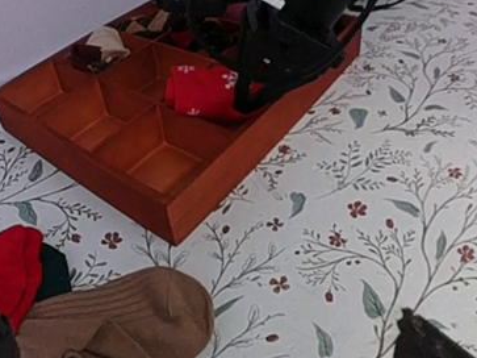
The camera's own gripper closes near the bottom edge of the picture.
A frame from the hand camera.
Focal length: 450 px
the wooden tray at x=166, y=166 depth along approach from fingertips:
28 cm
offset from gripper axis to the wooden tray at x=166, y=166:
3 cm left; 12 cm down
